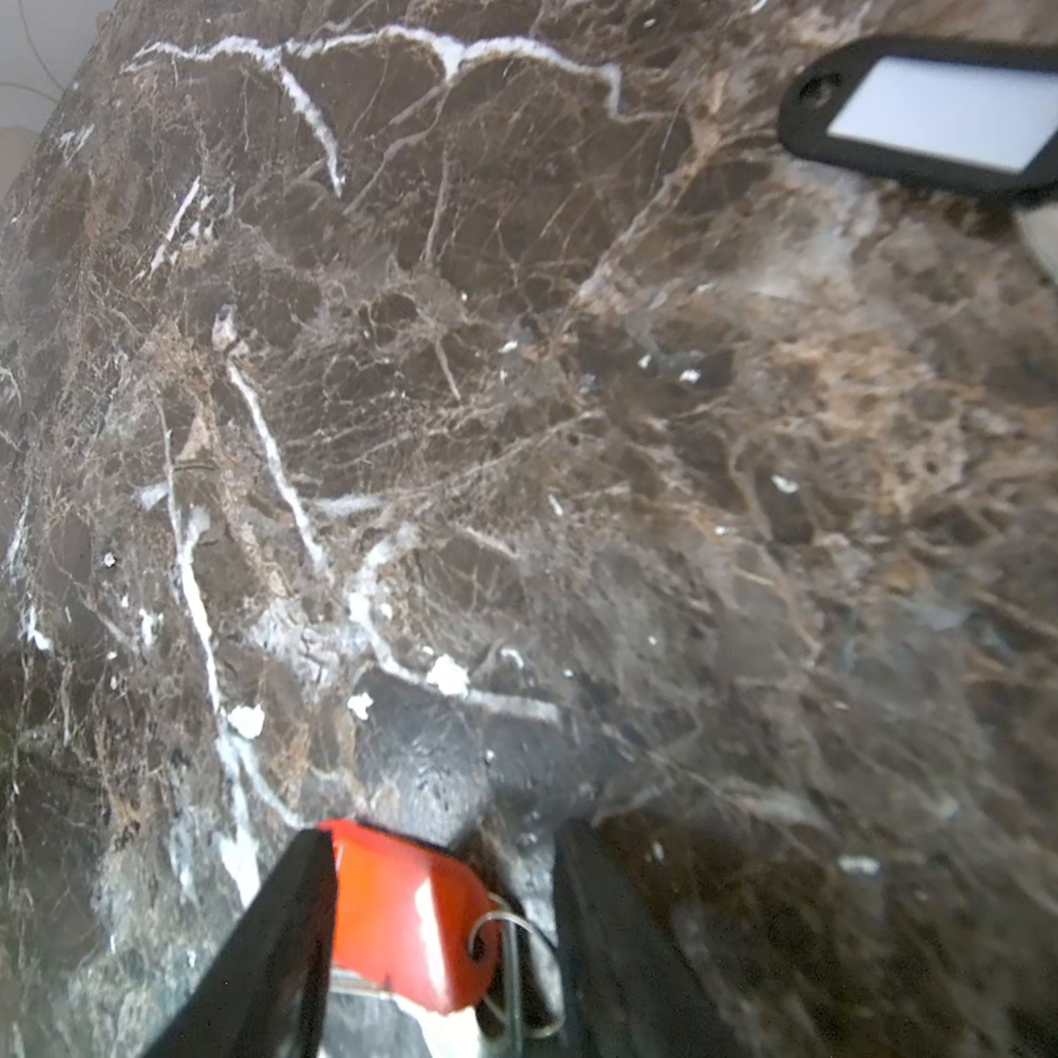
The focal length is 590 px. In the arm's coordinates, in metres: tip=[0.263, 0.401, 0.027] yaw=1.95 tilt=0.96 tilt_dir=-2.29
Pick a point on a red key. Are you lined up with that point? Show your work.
Red key: at (402, 915)
Going straight down, the gripper lands at: (481, 848)
Error right in the picture ~ -0.011 m
Error up in the picture ~ -0.009 m
Picture right, in the arm's axes = (cos(yaw), sin(yaw)) = (cos(1.95), sin(1.95)) = (-0.370, 0.929)
Picture up, in the arm's axes = (-sin(yaw), cos(yaw)) = (-0.929, -0.370)
Move = error right * picture right + error up * picture up = -0.011 * (-0.370, 0.929) + (-0.009) * (-0.929, -0.370) = (0.012, -0.007) m
New position = tip + move = (0.263, 0.401) + (0.012, -0.007) = (0.275, 0.394) m
Distance to move = sqrt(0.012**2 + (-0.007)**2) = 0.014 m
Lined up (within 0.02 m)? 0.014 < 0.02, so yes
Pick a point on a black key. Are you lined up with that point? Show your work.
Black key: at (953, 111)
Going straight down, the gripper lands at: (481, 848)
Error right in the picture ~ 0.090 m
Error up in the picture ~ 0.103 m
Picture right, in the arm's axes = (cos(yaw), sin(yaw)) = (cos(1.95), sin(1.95)) = (-0.370, 0.929)
Picture up, in the arm's axes = (-sin(yaw), cos(yaw)) = (-0.929, -0.370)
Move = error right * picture right + error up * picture up = 0.090 * (-0.370, 0.929) + 0.103 * (-0.929, -0.370) = (-0.129, 0.046) m
New position = tip + move = (0.263, 0.401) + (-0.129, 0.046) = (0.134, 0.447) m
Distance to move = sqrt((-0.129)**2 + 0.046**2) = 0.137 m
Lined up (within 0.02 m)? 0.137 >= 0.02, so no
